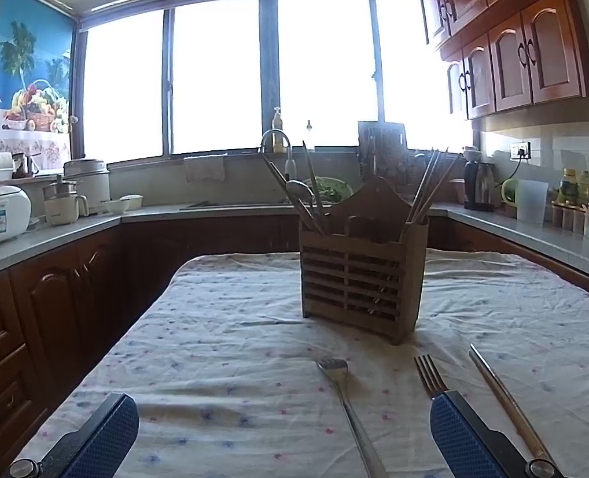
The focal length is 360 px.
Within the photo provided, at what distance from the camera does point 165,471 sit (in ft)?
0.630

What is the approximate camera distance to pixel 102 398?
26.9 cm

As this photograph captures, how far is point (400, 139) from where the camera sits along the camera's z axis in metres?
1.771

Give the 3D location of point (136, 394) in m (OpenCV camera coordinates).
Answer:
(-0.144, 0.138, 0.279)

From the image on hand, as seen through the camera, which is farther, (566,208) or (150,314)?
(566,208)

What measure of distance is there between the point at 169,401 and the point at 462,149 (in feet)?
7.371

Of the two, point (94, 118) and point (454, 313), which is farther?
point (94, 118)

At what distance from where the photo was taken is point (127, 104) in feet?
6.833

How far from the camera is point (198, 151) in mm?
2140

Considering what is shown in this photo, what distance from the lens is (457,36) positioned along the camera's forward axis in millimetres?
1463

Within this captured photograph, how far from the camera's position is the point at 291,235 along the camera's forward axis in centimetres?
145.6

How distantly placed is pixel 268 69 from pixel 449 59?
1088 mm

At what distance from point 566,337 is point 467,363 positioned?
0.618ft

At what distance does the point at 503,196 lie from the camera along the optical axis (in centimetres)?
114.9

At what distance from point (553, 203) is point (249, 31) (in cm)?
194.5

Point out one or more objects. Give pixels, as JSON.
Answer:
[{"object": "bright window", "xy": [268, 73]}]

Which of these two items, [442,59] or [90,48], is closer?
[442,59]

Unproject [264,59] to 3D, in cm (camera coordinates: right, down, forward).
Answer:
(-17.5, -112.6, 202.6)
